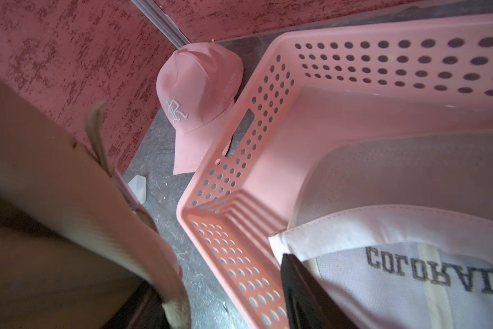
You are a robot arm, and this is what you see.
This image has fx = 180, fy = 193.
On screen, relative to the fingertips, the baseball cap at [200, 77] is higher.
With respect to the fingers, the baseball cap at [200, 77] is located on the left.
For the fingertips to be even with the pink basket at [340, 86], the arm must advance 18.9 cm.
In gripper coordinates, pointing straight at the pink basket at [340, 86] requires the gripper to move up.
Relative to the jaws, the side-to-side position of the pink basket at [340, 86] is 14.3 cm to the right.
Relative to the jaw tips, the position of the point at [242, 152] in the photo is higher.
